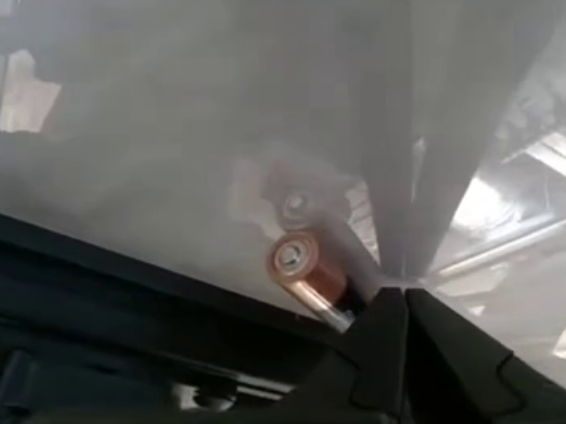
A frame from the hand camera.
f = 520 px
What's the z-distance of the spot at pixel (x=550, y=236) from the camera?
0.089 m
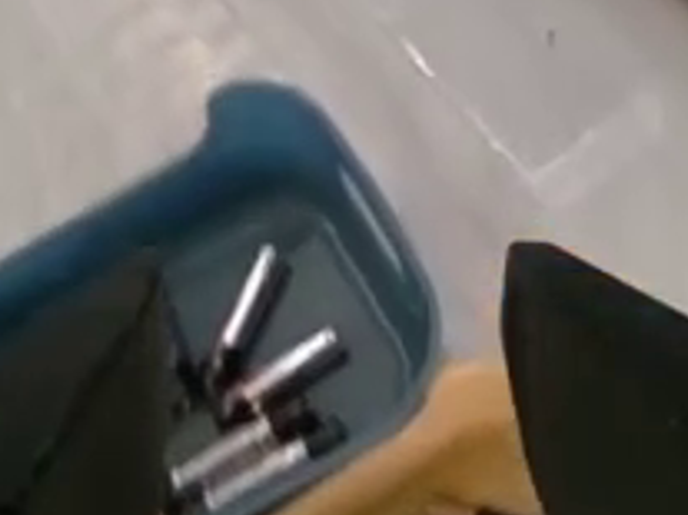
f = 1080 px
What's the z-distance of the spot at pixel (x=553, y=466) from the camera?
0.098 m
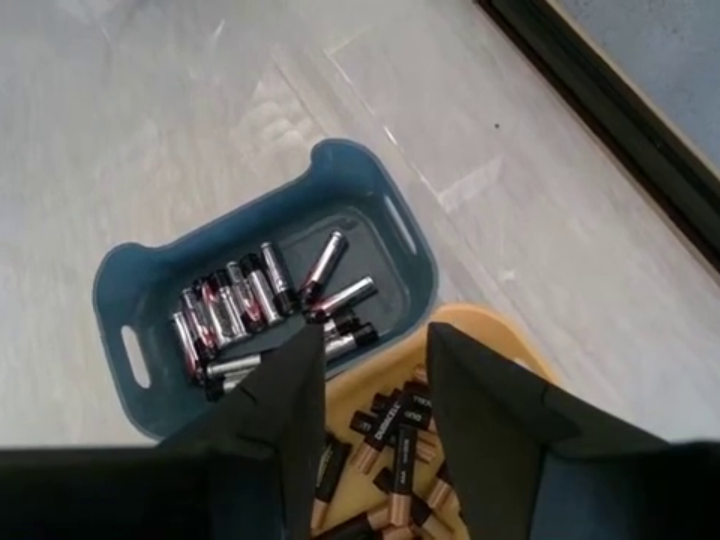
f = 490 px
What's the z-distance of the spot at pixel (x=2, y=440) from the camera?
0.278 m
